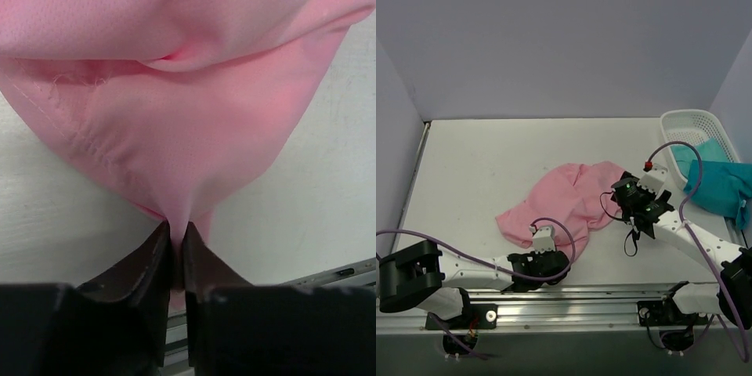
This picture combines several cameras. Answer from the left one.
estimated 3D distance, the pink cloth seen at (175, 118) to pixel (231, 316) - 11.5 cm
depth diff pixel (164, 209) - pixel (231, 316) - 11.2 cm
less depth (pixel (172, 102) vs pixel (322, 196)) - Pixel (172, 102)
farther from viewpoint pixel (326, 157) vs the pink cloth seen at (175, 118) - Pixel (326, 157)
pixel (216, 250) z distance from camera - 16.5 cm
viewer distance to pixel (132, 55) - 12.0 cm
